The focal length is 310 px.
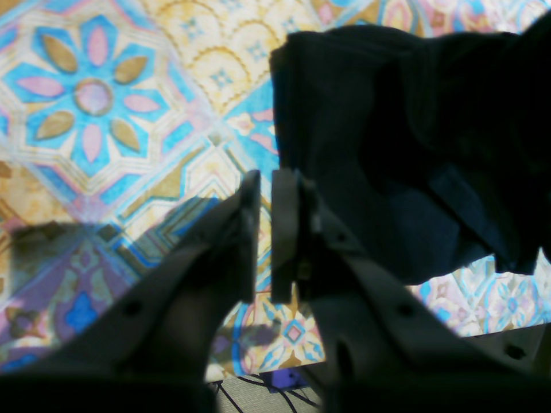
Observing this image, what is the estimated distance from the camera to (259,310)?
196mm

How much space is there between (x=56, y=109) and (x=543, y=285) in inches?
18.17

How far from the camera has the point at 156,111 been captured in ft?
0.546

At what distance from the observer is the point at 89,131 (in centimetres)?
15.5

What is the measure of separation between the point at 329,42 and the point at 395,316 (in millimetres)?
169

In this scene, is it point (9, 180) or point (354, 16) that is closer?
point (9, 180)

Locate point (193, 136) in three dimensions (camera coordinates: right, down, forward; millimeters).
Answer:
(-46, -39, 175)

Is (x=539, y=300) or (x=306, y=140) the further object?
(x=539, y=300)

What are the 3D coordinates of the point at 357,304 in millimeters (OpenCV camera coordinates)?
(18, 22, 69)

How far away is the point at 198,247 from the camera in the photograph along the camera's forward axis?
0.269 feet

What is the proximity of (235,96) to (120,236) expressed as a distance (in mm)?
101

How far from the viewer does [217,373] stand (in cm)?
18.8

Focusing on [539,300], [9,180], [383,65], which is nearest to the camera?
[9,180]

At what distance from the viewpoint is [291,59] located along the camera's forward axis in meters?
0.179

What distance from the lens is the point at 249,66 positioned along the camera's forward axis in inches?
7.30

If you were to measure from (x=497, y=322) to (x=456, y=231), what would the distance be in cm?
14.4

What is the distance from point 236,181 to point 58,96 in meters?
0.096

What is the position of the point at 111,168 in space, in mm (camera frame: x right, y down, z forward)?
(-84, -19, 160)

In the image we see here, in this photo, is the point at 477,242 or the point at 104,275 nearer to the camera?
the point at 104,275

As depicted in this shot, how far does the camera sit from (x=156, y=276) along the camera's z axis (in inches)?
2.84

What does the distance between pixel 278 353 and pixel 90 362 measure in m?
0.171

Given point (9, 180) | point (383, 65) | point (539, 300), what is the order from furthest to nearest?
1. point (539, 300)
2. point (383, 65)
3. point (9, 180)

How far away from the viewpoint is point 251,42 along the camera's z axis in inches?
7.28
